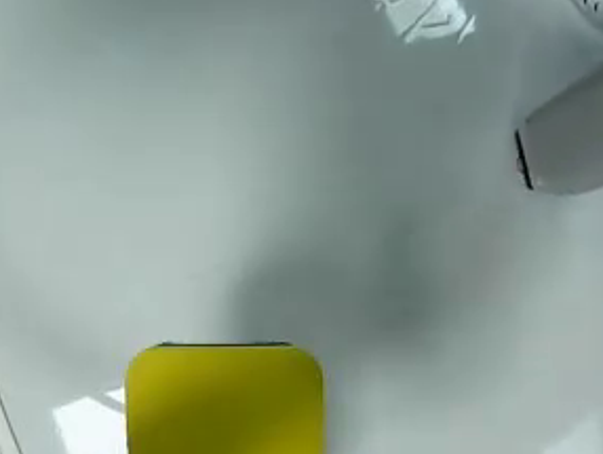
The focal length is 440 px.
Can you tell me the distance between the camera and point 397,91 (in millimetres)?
236

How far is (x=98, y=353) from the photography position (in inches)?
7.43

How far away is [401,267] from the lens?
218 millimetres

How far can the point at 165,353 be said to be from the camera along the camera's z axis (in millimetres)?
95

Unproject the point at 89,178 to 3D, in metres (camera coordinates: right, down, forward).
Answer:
(-0.104, -0.026, 0.204)

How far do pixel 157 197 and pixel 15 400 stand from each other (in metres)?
0.128

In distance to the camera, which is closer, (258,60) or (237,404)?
(237,404)

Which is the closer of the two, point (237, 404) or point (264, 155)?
point (237, 404)

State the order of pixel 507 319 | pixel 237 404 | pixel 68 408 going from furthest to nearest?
pixel 507 319
pixel 68 408
pixel 237 404

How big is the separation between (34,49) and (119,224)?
0.411ft

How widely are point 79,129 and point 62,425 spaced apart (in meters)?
0.153

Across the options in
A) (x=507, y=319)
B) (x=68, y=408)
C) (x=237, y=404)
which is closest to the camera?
(x=237, y=404)

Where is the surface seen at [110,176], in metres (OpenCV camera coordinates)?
(-0.093, -0.027, 0.205)

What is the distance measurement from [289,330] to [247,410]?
110 millimetres

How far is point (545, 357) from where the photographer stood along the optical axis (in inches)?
8.77

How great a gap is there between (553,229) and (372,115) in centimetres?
12.8

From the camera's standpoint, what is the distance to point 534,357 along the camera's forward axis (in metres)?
0.222

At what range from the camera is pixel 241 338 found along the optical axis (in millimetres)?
201

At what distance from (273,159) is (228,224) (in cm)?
4.0

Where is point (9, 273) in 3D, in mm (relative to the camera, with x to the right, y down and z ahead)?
(-146, 21, 189)

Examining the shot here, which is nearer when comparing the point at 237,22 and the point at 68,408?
the point at 68,408

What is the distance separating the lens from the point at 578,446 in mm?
218

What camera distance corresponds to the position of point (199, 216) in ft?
0.682
